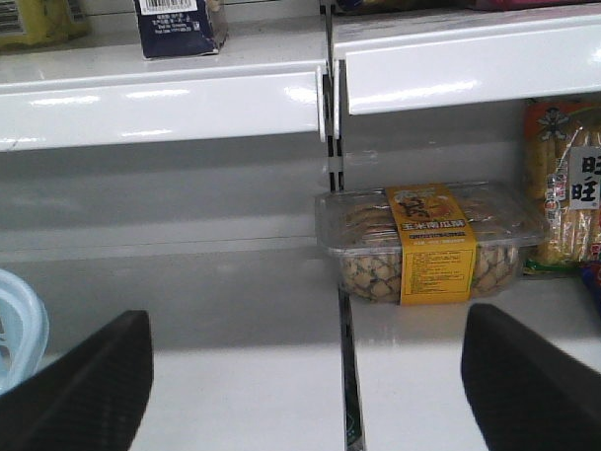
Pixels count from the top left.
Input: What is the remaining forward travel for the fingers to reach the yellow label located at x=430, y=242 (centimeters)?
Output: 34.5 cm
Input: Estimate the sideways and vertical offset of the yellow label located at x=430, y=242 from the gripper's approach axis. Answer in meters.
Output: right: 0.126 m; down: 0.125 m
